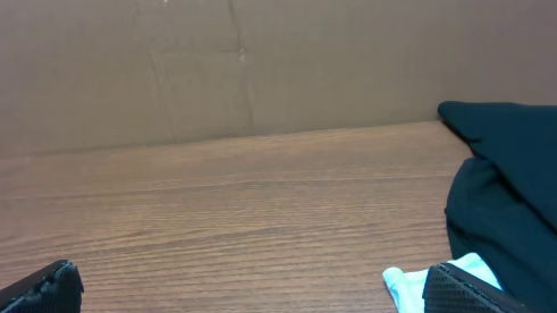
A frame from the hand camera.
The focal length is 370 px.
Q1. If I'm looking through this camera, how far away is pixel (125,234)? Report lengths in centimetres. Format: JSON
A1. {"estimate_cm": 43.3}

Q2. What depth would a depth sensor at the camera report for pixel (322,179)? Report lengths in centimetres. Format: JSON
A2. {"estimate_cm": 49.4}

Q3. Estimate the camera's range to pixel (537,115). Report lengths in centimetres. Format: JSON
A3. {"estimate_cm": 51.7}

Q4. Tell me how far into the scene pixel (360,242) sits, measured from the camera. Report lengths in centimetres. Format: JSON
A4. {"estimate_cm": 37.9}

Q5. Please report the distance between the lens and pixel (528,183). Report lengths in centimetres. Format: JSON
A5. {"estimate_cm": 39.6}

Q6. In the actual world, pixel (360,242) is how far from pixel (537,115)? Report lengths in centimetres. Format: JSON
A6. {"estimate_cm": 33.2}

